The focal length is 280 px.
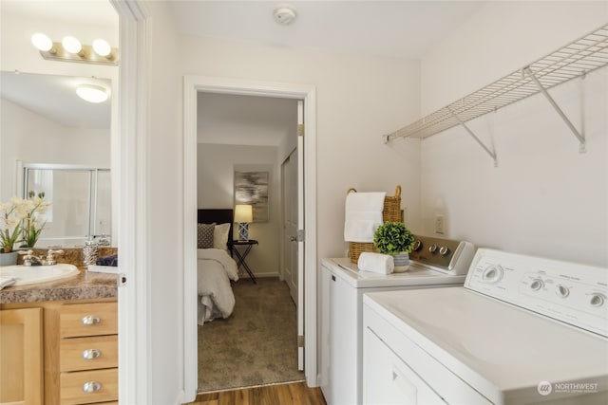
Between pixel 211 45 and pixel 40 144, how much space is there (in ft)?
4.14

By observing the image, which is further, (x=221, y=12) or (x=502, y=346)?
(x=221, y=12)

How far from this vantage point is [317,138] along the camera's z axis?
198cm

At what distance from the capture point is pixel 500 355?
0.71 metres

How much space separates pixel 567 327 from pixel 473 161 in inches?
39.9

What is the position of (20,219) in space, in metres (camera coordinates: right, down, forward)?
(-1.72, 0.10, 1.70)

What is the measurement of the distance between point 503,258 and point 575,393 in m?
0.65

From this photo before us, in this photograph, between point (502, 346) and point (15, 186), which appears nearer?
point (502, 346)

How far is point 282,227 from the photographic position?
4.74 metres

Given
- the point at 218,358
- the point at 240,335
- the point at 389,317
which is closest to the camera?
the point at 389,317

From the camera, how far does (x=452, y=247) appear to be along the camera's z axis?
1466mm

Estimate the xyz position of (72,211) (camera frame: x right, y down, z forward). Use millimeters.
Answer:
(-1515, 62, 1842)

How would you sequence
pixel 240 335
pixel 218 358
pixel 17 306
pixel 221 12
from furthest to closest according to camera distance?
pixel 240 335, pixel 218 358, pixel 221 12, pixel 17 306

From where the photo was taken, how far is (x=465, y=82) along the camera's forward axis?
171cm

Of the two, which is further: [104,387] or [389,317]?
[104,387]

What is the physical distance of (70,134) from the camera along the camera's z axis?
183 cm

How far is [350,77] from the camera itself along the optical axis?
2.04m

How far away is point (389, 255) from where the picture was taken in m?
1.47

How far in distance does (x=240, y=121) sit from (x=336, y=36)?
2322 mm

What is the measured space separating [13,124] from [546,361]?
8.87 feet

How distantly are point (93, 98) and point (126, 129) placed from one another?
3.15 ft

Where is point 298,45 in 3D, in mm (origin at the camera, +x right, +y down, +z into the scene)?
(-36, -1088, 1940)

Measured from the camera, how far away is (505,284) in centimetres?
112
